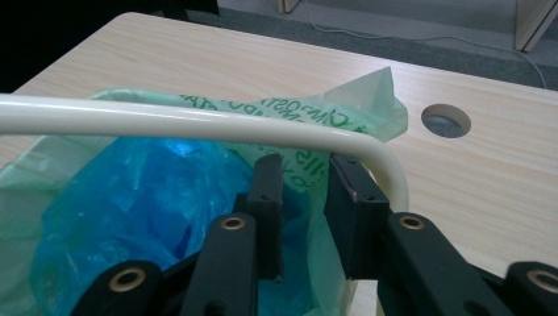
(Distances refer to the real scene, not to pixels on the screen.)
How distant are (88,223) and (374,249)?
0.105m

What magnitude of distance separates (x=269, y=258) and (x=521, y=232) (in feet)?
0.857

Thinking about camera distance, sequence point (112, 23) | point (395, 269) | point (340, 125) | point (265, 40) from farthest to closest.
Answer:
point (112, 23)
point (265, 40)
point (340, 125)
point (395, 269)

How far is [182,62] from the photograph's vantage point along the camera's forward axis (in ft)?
1.335

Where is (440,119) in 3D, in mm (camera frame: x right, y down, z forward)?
(183, -44, 323)

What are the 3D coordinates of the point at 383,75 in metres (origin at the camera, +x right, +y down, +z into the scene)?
(0.045, -0.035, 0.122)

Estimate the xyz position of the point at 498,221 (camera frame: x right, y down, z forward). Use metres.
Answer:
(0.186, 0.054, 0.240)

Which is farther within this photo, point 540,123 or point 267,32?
point 267,32

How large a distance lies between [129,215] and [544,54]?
5.877ft

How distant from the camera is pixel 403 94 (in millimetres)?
334

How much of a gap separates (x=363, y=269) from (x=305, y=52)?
36.4cm

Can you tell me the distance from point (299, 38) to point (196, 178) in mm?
1527

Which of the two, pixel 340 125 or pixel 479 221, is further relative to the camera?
pixel 479 221

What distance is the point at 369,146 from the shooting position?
0.096 m

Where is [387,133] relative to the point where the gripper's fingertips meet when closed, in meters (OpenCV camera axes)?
(0.036, -0.016, 0.004)

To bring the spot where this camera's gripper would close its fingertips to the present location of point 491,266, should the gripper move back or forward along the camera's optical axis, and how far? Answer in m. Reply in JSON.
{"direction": "forward", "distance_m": 0.109}

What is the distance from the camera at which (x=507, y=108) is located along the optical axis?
309mm

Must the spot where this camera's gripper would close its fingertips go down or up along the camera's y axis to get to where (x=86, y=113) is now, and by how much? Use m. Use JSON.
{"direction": "up", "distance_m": 0.017}

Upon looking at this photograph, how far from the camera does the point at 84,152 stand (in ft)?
0.473

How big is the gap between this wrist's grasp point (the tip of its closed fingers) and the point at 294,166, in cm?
0.5

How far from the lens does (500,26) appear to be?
143.1 cm

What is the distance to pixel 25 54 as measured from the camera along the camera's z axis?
1.018m

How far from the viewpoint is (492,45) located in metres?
1.354

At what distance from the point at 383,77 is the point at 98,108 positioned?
0.106m

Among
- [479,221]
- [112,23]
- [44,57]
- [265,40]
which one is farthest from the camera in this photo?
[44,57]

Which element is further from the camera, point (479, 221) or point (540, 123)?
point (540, 123)

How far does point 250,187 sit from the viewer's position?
0.079 metres
